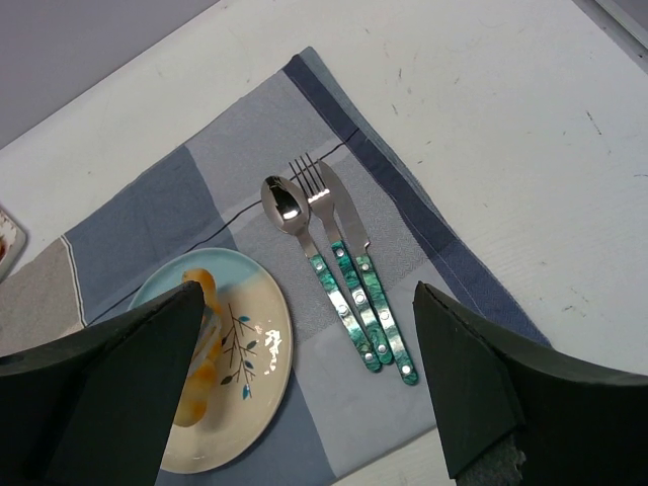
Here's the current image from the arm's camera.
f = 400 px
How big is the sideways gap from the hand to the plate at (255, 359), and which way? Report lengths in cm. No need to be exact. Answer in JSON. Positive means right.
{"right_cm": -6}
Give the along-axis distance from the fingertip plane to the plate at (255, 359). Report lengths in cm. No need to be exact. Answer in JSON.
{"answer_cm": 7}
